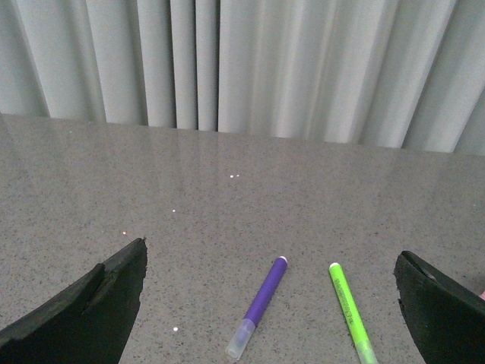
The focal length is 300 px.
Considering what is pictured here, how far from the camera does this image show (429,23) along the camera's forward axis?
1.838 ft

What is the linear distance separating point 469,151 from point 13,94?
3.533ft

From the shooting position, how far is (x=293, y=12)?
566 mm

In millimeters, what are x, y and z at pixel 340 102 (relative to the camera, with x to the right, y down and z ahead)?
(211, -172, 657)

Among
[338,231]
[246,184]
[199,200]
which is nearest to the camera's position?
[338,231]

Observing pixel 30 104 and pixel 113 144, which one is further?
pixel 30 104

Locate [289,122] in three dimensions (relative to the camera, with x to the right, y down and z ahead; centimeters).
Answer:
(10.5, -13.3, 68.2)

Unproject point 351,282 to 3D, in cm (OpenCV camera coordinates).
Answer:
(13.1, 12.0, 36.0)

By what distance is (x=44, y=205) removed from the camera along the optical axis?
1.498ft

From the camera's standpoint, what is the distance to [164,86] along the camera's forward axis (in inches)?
25.95

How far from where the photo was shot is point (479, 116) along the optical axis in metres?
0.655

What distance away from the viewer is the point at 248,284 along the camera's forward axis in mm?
351

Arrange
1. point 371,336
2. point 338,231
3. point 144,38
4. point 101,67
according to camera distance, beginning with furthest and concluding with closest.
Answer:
point 101,67
point 144,38
point 338,231
point 371,336

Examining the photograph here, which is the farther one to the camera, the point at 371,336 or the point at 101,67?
the point at 101,67

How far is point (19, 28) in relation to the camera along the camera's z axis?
654 millimetres

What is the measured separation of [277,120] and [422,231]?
372 millimetres

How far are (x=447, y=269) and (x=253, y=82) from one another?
19.21 inches

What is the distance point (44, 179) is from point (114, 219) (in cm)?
18.6

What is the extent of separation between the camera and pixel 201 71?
2.060 feet

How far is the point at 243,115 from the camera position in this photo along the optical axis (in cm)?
69.4

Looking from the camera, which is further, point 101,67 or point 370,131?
point 370,131

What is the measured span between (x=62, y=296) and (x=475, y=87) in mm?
770

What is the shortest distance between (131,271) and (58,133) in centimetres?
71.8
